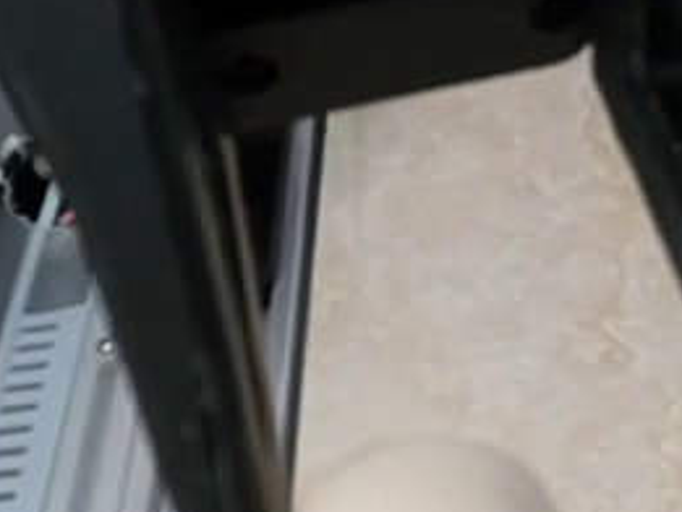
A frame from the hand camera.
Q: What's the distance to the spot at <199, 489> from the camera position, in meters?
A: Roughly 0.100 m.
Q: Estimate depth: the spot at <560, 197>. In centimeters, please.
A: Its depth is about 54.7 cm.
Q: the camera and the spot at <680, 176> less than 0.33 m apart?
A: yep
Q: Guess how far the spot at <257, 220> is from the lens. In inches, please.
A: About 22.7 in from the camera.
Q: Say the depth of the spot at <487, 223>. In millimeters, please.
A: It's roughly 545 mm from the lens.
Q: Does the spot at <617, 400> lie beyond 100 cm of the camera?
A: nope
